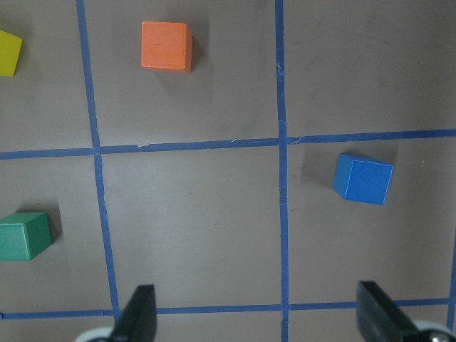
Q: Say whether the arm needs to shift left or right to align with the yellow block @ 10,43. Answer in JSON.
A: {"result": "left"}
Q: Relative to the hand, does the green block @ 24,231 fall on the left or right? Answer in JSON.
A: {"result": "left"}
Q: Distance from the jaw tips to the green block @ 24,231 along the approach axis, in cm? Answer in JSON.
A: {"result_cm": 24.4}
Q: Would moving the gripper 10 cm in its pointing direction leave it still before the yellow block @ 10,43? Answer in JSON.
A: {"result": true}
